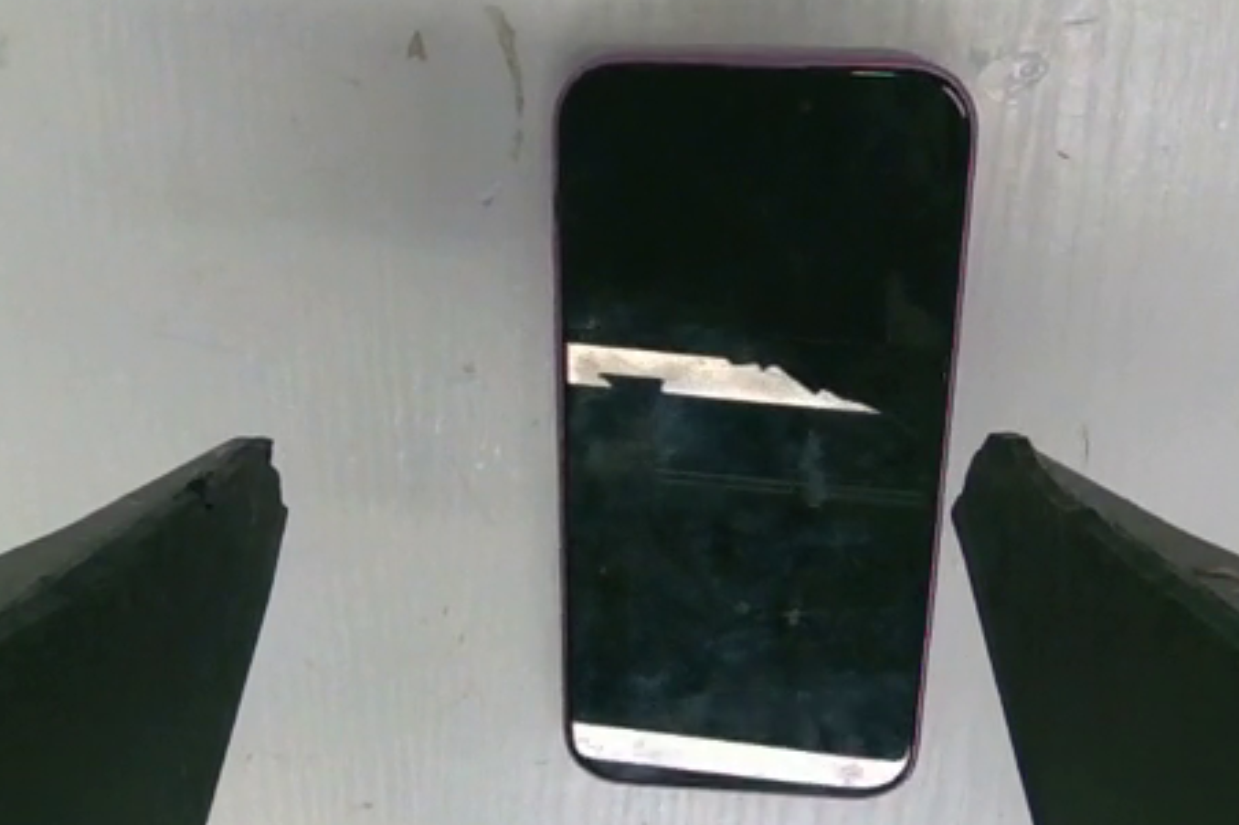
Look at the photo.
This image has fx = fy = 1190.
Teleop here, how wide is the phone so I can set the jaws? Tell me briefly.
In reality, the phone is 7.1 cm wide.

